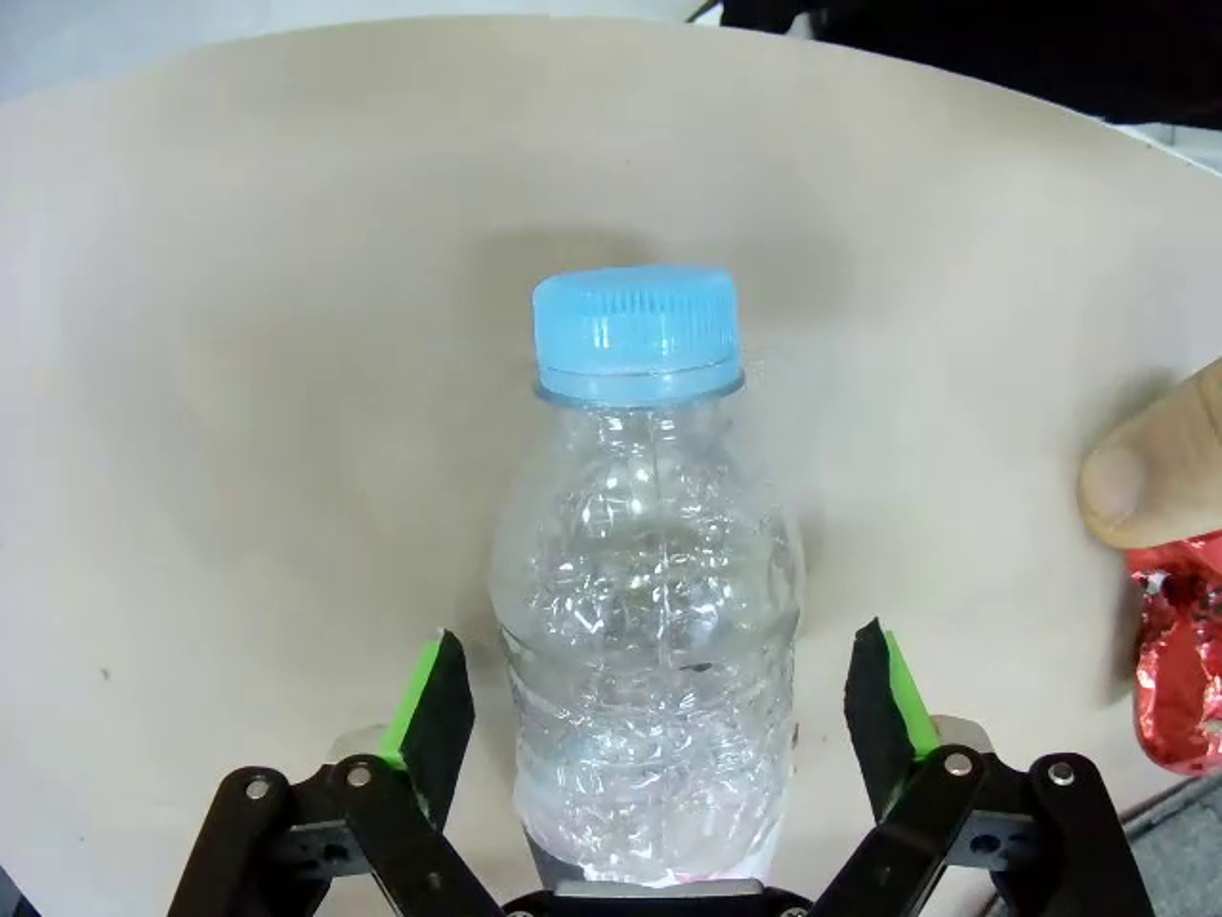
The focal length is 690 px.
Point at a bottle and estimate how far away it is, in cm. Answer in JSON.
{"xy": [646, 554], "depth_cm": 10.3}
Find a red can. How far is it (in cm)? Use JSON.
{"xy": [1180, 648], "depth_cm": 15.7}
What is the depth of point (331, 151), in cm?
11.1
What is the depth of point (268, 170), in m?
0.110
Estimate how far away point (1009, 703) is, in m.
0.189
